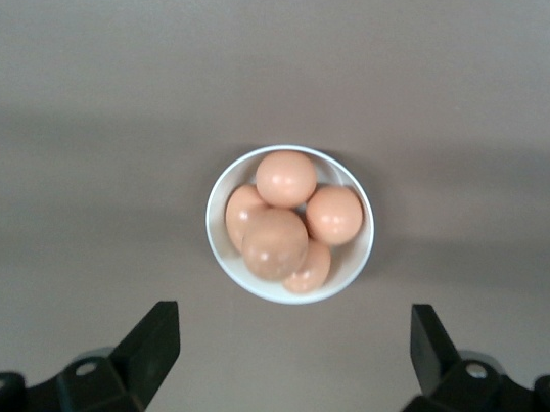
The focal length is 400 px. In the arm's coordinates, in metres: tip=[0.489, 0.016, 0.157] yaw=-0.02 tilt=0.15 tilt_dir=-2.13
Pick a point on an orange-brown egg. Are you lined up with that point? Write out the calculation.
Orange-brown egg: at (334, 210)
Spot straight below the gripper: (319, 215)
Gap right in the image ≈ 0.010 m
Gap up in the image ≈ 0.004 m
Image right, in the arm's axes = (cos(yaw), sin(yaw)) = (cos(-0.02), sin(-0.02)) = (1.000, -0.020)
Image up, in the arm's axes = (-sin(yaw), cos(yaw)) = (0.020, 1.000)
Move = gap right * image right + gap up * image up = 0.010 * (1.000, -0.020) + 0.004 * (0.020, 1.000) = (0.010, 0.004) m
Target = tip + move = (0.489, 0.016) + (0.010, 0.004) = (0.499, 0.020) m
Length of the move = sqrt(0.010^2 + 0.004^2) = 0.011 m
Lined up (within 0.02 m)? 0.011 < 0.02, so yes
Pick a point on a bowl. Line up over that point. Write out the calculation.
Bowl: at (350, 258)
Spot straight below the gripper: (319, 215)
Gap right in the image ≈ 0.021 m
Gap up in the image ≈ -0.039 m
Image right, in the arm's axes = (cos(yaw), sin(yaw)) = (cos(-0.02), sin(-0.02)) = (1.000, -0.020)
Image up, in the arm's axes = (-sin(yaw), cos(yaw)) = (0.020, 1.000)
Move = gap right * image right + gap up * image up = 0.021 * (1.000, -0.020) + (-0.039) * (0.020, 1.000) = (0.020, -0.039) m
Target = tip + move = (0.489, 0.016) + (0.020, -0.039) = (0.509, -0.023) m
Length of the move = sqrt(0.020^2 + (-0.039)^2) = 0.044 m
Lined up to begin with (within 0.02 m)? 0.044 >= 0.02, so no
